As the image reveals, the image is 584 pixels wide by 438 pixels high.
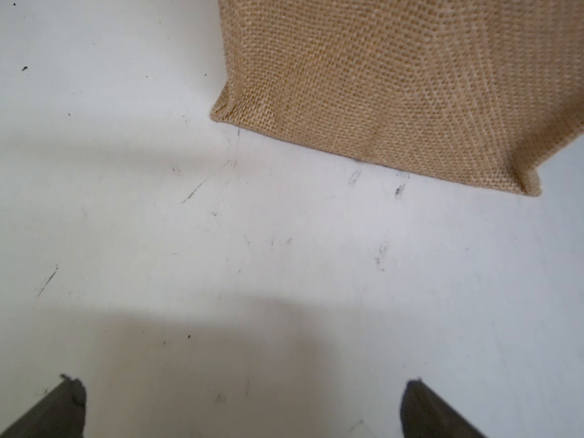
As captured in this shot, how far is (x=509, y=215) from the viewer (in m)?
0.183

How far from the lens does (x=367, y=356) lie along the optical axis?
5.46 inches

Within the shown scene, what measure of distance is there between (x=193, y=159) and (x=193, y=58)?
0.087m

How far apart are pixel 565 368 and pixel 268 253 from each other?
128 mm

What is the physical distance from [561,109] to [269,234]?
12.9 cm

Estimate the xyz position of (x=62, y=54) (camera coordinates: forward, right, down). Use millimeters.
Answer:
(205, -165, -110)

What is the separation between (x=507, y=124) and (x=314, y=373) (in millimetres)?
132

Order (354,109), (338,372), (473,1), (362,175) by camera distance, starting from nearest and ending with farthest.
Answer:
(473,1)
(338,372)
(354,109)
(362,175)

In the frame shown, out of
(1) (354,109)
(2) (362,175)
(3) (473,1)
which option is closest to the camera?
(3) (473,1)

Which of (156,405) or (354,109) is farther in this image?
(354,109)

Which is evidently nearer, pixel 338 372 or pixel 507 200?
pixel 338 372

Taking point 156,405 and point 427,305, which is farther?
point 427,305

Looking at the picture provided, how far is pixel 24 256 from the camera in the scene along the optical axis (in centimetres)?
13.5

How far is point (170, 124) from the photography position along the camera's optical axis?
18.4cm

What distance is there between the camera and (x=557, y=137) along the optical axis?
15.8 centimetres

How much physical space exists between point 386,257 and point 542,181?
10.4 centimetres

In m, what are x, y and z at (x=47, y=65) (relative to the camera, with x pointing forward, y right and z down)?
(0.198, -0.170, -0.100)

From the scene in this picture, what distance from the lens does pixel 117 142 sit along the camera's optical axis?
17.2 cm

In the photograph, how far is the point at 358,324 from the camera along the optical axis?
0.474ft

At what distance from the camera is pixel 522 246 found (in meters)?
0.174

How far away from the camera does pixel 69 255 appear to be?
0.138 meters

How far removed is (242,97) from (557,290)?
172 millimetres

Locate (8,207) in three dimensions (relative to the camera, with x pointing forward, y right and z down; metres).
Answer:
(0.145, -0.147, -0.005)
